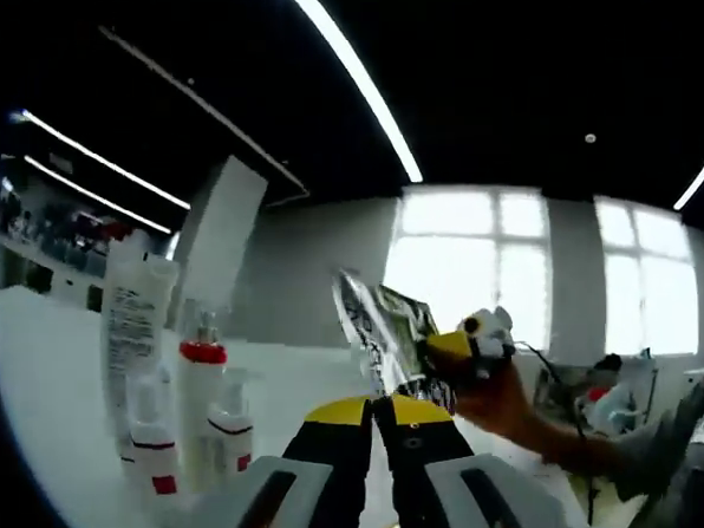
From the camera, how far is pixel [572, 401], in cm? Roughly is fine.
113 centimetres
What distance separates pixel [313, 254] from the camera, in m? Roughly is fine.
3.16 metres
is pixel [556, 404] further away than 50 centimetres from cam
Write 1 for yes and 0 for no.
1
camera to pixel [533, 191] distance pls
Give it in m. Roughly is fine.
2.19 metres
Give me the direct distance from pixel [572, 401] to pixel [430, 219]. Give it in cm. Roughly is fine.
234 centimetres
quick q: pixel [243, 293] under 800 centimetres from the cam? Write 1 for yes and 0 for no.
1
